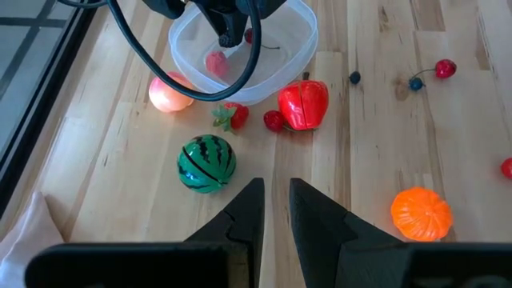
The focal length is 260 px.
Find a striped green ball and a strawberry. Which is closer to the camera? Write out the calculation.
Striped green ball: at (206, 158), depth ~ 25.1 cm
Strawberry: at (232, 113), depth ~ 30.4 cm
Compare the depths: 25.1 < 30.4
Answer: striped green ball
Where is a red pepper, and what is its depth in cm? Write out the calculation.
Position in the image: (302, 99)
Edges: (278, 105), (327, 105)
Size in the image = 327 - 278 = 49 px
True size ~ 5.4 cm
Depth = focal length * true size / size in the image = 260 * 5.4 / 49 = 28.7 cm
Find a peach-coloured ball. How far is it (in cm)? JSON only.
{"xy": [170, 101], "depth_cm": 31.4}
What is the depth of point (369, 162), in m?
0.295
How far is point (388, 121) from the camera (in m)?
0.312
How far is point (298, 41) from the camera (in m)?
0.368
